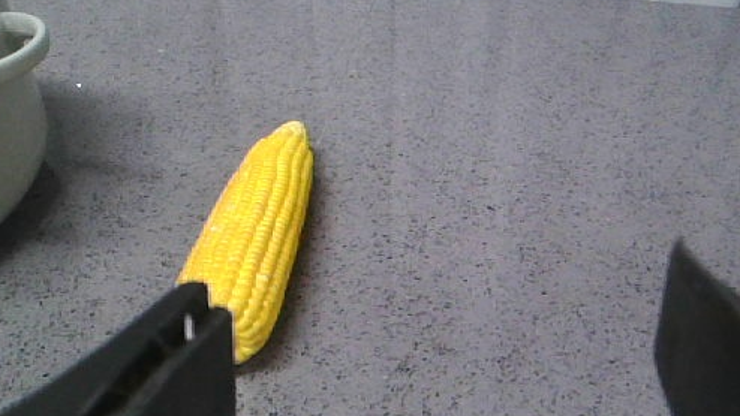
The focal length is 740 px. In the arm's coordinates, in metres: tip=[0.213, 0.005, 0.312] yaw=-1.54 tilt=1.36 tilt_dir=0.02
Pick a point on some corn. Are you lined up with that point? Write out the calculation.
Corn: at (255, 234)
Where the gripper would land, going straight down: below the image
Offset right in the image ≈ -0.087 m
Offset up in the image ≈ 0.204 m
Image right, in the arm's axes = (cos(yaw), sin(yaw)) = (cos(-1.54), sin(-1.54)) = (0.031, -1.000)
Image up, in the arm's axes = (-sin(yaw), cos(yaw)) = (1.000, 0.031)
Move = offset right × image right + offset up × image up = -0.087 × (0.031, -1.000) + 0.204 × (1.000, 0.031) = (0.201, 0.093) m
New position = tip + move = (0.213, 0.005) + (0.201, 0.093) = (0.414, 0.098) m
Distance to move = √(0.201² + 0.093²) = 0.221 m
Lined up (within 0.02 m)? 0.221 ≥ 0.02, so no
